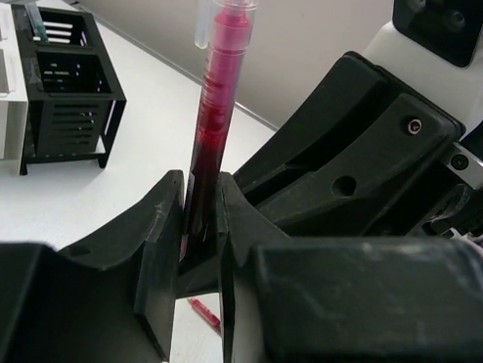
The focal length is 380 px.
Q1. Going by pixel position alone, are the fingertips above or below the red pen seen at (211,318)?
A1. above

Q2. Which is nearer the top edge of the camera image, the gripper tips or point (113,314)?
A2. the gripper tips

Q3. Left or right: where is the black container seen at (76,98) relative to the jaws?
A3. left

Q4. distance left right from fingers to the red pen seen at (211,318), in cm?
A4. right by 0.4

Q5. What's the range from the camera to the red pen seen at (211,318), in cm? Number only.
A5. 43.7

